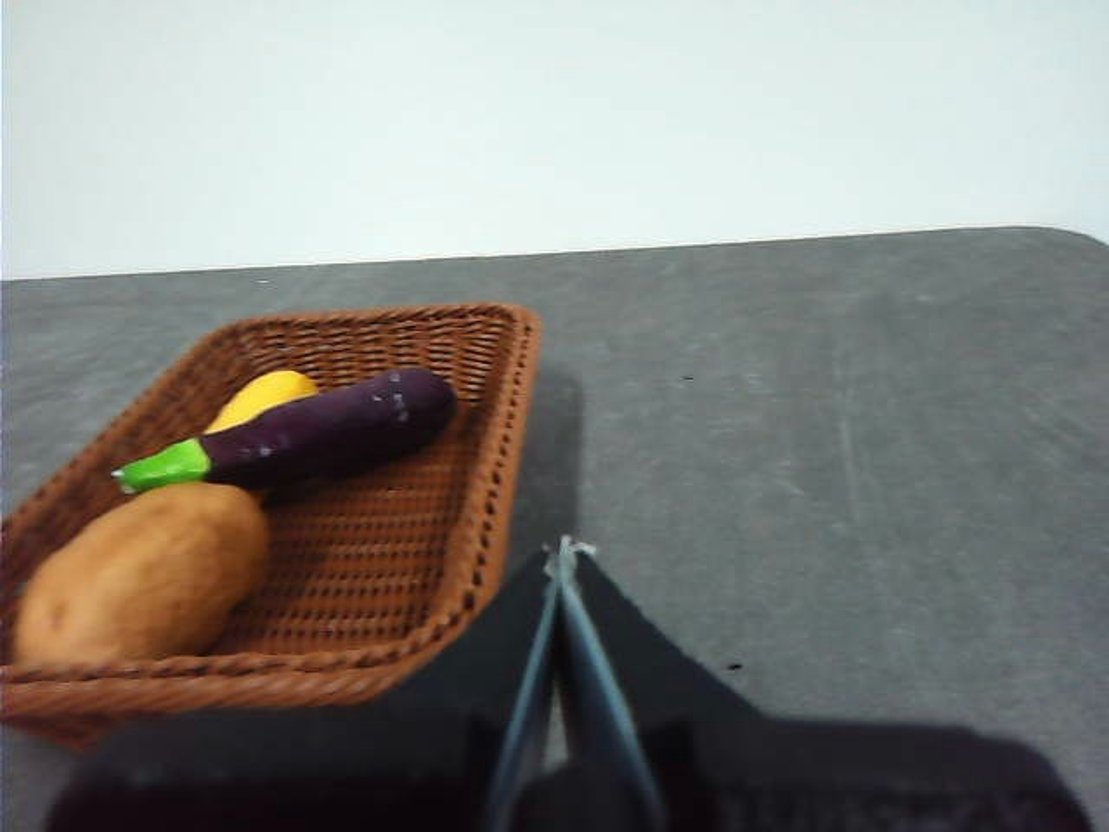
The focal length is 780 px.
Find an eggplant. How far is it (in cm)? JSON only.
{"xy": [340, 432], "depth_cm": 36.6}
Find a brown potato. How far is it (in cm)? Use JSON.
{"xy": [151, 576], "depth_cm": 27.0}
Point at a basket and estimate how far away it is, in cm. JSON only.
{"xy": [387, 555], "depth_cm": 35.0}
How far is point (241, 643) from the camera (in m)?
0.308
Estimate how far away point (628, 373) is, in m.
0.522
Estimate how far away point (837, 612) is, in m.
0.318
